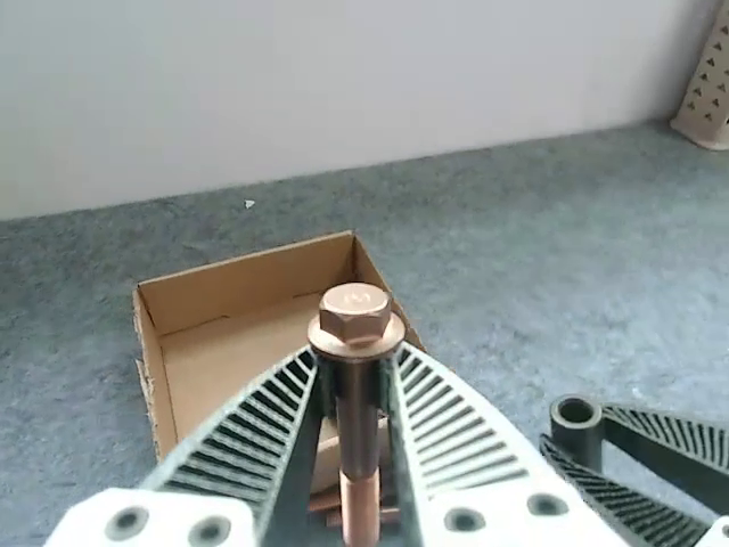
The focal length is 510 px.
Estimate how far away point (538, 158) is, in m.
0.544
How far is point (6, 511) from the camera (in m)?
0.280
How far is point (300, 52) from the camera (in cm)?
42.9
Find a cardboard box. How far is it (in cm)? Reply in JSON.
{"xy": [213, 324], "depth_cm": 37.3}
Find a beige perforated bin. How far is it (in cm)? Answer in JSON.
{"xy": [702, 119], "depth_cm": 55.4}
